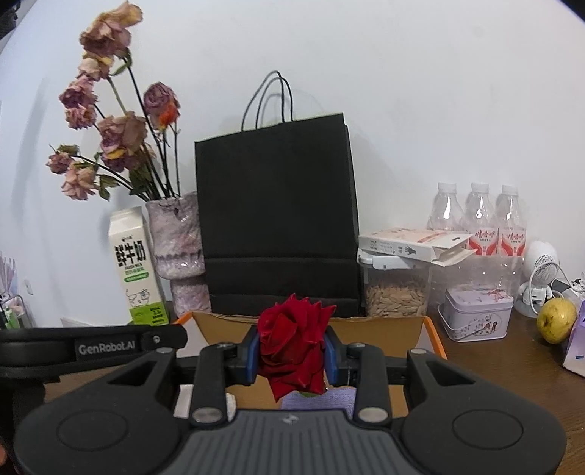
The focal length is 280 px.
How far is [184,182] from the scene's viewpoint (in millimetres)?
568

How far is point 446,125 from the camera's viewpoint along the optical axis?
1.336 feet

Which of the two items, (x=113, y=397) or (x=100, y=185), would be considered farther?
(x=100, y=185)

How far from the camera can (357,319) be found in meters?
0.327

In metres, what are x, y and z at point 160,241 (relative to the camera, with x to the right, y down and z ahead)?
(-0.234, 0.004, 0.462)

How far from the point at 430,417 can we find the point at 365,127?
475 mm

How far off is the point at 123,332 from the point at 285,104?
47.6 centimetres

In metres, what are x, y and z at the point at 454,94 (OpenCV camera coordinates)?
(0.280, -0.260, 0.388)

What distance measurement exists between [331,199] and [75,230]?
2.765 ft

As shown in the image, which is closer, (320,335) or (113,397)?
(113,397)

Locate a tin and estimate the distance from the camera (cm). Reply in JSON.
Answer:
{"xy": [476, 315], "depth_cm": 32.8}

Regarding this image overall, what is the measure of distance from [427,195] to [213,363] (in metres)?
0.464

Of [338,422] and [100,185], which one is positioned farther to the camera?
[100,185]

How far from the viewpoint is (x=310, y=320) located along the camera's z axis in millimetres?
124

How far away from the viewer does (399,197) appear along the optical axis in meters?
0.461

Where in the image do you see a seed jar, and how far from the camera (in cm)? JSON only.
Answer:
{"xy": [397, 291], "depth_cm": 39.4}

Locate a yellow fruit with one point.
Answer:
[556, 320]

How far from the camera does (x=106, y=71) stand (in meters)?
0.356

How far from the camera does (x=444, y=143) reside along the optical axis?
1.366 feet

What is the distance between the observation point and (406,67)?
1.319 ft
